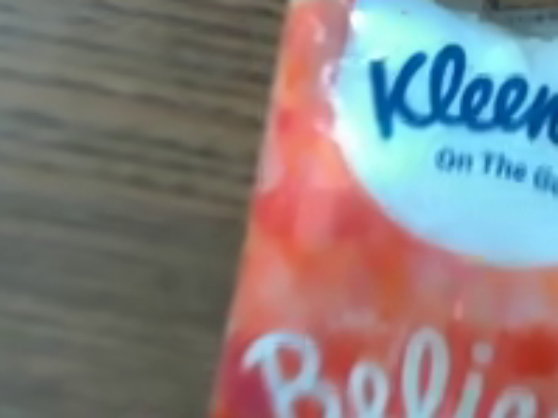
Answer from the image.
Prompt: What is the depth value of the Kleenex pack at (483, 304)? In cm, please.
Response: It's 9.2cm away.

Prompt: Give me the depth of point (340, 110). In cm, please.
Response: It's about 9.1cm away.

Prompt: Less than 20cm between the lens and point (489, 161)?
Response: yep

Prompt: closest to cam between point (152, 119) and point (337, 217)?
Response: Point (337, 217) is nearer.

Prompt: How far off is point (287, 329) from point (489, 161)? In cm, please.
Response: I'd say 2.7cm.

Prompt: How far apart are the Kleenex pack at (483, 304) and point (107, 77) in real space, point to point? In cm, please.
Response: Roughly 6.1cm in a straight line.

